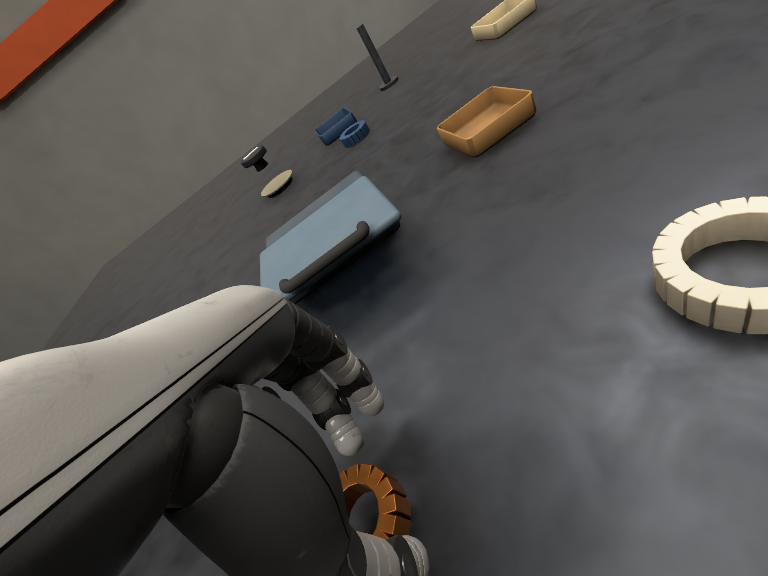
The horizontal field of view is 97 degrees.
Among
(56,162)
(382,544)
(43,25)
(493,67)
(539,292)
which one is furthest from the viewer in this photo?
(56,162)

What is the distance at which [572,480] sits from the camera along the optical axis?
185mm

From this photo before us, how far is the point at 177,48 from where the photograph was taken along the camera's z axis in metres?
2.751

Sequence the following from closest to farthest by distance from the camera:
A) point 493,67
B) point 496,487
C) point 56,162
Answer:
1. point 496,487
2. point 493,67
3. point 56,162

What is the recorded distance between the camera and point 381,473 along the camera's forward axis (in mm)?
206

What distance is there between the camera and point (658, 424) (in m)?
0.181

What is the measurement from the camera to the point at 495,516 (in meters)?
0.193

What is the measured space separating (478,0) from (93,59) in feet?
10.280

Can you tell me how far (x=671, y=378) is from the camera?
19.1 centimetres

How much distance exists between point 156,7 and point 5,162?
5.819ft

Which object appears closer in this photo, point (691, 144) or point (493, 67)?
point (691, 144)

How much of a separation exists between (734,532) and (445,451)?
0.449 feet

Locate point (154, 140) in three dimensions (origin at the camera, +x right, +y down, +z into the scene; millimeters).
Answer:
(-2029, -1304, 3026)

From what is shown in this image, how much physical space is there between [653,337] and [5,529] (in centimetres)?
27.1

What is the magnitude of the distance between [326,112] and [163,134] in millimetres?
2700

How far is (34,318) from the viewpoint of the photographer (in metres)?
3.517

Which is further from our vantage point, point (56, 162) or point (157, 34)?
point (56, 162)

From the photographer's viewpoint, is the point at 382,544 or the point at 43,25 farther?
the point at 43,25

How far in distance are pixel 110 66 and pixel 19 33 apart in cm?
50.5

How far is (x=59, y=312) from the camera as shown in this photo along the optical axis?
356.0 centimetres

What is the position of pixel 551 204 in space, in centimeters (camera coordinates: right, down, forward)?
(15.9, -7.9, 32.5)

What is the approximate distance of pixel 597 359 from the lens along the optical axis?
217mm

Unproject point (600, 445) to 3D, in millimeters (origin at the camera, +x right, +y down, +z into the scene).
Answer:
(119, 87, 188)
